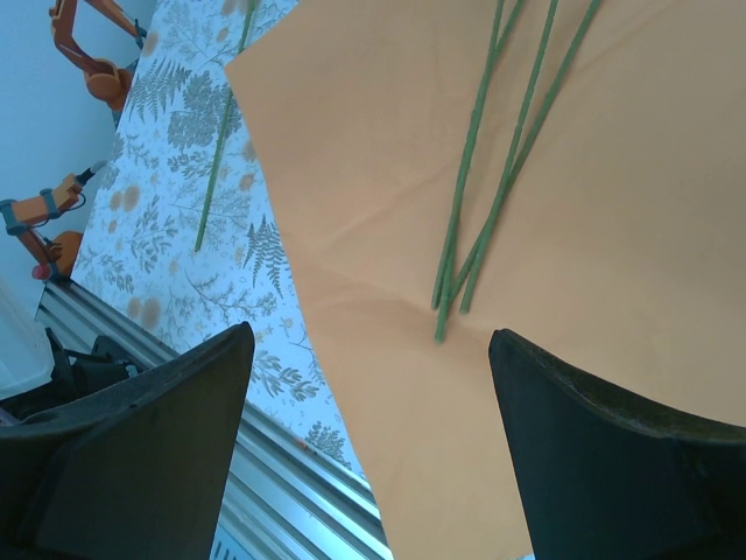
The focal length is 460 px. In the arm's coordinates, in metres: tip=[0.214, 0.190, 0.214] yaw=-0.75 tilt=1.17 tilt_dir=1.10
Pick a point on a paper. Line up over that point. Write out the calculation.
Paper: pixel (614, 267)
Going straight down, the gripper lands at: (533, 360)
Gap right in the image ~ 0.056 m
Gap up in the image ~ 0.059 m
Image right, in the arm's axes = (cos(yaw), sin(yaw)) = (cos(-0.75), sin(-0.75)) = (0.732, -0.682)
Image up, in the arm's axes = (-sin(yaw), cos(yaw)) = (0.682, 0.732)
Move = gap right * image right + gap up * image up = 0.056 * (0.732, -0.682) + 0.059 * (0.682, 0.732) = (0.081, 0.005) m
Target = tip + move = (0.214, 0.190) + (0.081, 0.005) = (0.295, 0.195) m
Length of the move = sqrt(0.081**2 + 0.005**2) = 0.081 m
Lined up to begin with (within 0.02 m)? 0.081 >= 0.02, so no
